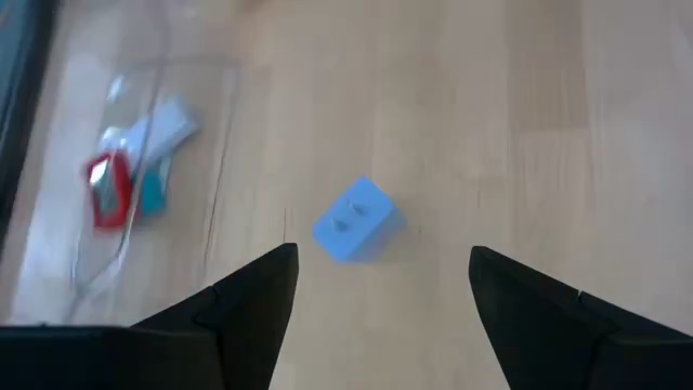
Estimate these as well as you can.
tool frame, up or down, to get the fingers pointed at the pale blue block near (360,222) Down.
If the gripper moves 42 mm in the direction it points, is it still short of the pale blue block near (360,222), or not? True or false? True.
